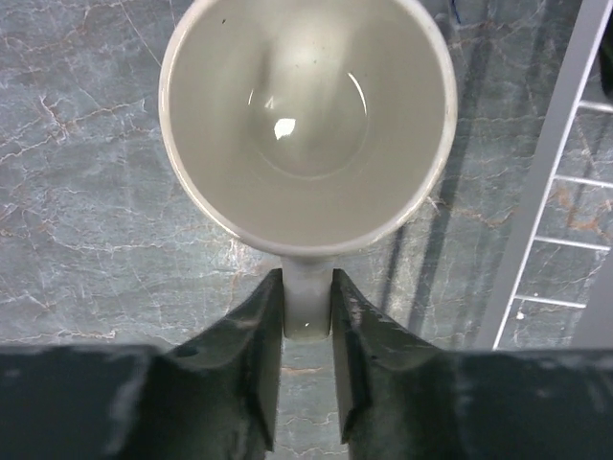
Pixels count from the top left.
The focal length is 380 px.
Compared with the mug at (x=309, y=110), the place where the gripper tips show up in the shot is lower.
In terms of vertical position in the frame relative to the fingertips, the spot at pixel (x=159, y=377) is further down.
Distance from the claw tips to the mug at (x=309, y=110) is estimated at 0.067 m.
